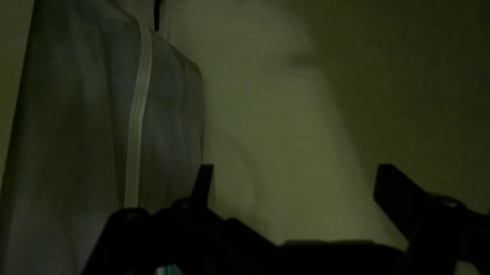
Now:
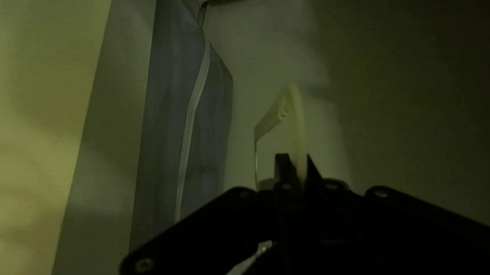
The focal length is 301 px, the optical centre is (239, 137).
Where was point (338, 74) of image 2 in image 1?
[322, 33]
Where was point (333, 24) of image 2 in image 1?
out of view
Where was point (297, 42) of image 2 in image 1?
[269, 9]
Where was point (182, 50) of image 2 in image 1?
[104, 51]
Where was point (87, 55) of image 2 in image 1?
out of view
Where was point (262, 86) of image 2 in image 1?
[236, 69]
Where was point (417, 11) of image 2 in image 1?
out of view
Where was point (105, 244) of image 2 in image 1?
out of view
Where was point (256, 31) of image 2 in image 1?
[223, 9]
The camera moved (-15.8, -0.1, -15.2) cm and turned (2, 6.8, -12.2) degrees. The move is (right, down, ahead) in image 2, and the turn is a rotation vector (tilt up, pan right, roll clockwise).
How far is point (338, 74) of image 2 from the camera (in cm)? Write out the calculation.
In image 1: (322, 33)
Lens distortion: small
Without the rotation = (322, 33) rotated by (-2, -6.8, 12.2) degrees = (302, 63)
Parallax in x = 302 − 338 = -36 px
Pixels from centre = 302 − 239 = 63 px
Depth = (focal length × move right − pixels from centre × move ahead) ÷ parallax = (301 × (-15.8) − 63 × (-15.2)) ÷ (-36) = (-4755.8 − (-957.6)) ÷ (-36) = -3798.2 ÷ (-36) = 105.5 cm
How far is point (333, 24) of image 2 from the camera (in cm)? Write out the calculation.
In image 1: out of view, so can't triangulate
Estimated depth ≈ 116.9 cm
